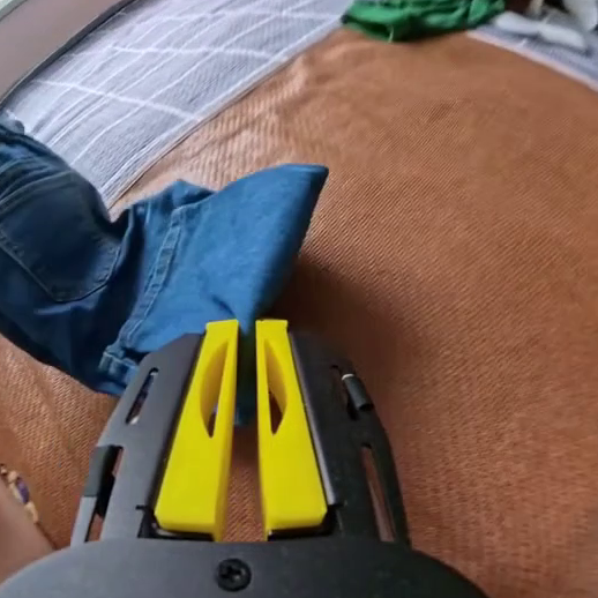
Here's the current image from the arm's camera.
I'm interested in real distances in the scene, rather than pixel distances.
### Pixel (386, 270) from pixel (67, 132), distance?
0.875 m

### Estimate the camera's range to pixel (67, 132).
0.662 m

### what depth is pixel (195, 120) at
0.524 m

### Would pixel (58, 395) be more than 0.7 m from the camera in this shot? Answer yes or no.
no

